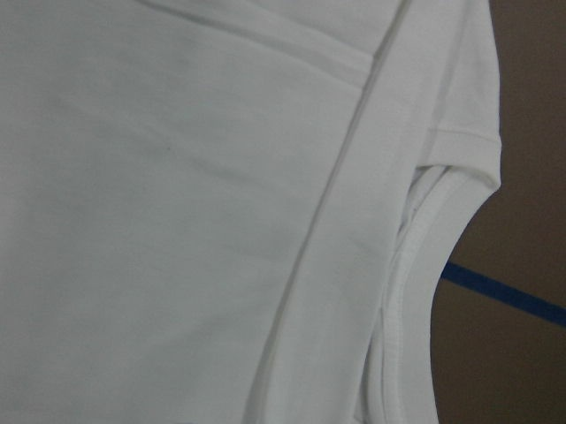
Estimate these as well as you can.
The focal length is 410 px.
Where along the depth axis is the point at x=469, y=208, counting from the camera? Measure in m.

Estimated at 0.224 m.

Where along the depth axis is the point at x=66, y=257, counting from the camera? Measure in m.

Estimated at 0.178 m.

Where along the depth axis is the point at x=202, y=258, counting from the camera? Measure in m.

Estimated at 0.191 m.

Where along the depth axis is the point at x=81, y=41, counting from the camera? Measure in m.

Estimated at 0.190 m.

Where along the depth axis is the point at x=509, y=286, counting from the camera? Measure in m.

Estimated at 0.225 m.

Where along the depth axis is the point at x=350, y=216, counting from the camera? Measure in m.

Estimated at 0.205 m.

